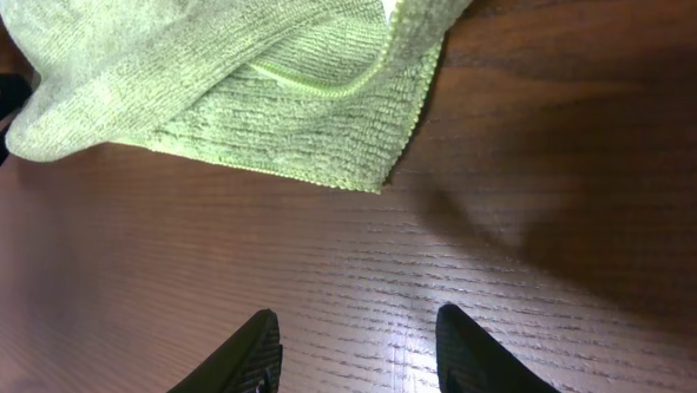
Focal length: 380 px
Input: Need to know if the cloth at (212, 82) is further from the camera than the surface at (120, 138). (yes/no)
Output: No
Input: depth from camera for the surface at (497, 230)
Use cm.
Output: Roughly 11.5cm
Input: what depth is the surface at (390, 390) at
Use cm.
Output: Roughly 13.8cm
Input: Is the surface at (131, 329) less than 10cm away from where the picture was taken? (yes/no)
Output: No
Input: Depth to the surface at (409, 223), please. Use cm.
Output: Roughly 13.0cm
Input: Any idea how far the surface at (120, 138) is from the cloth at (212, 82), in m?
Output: Roughly 0.092m
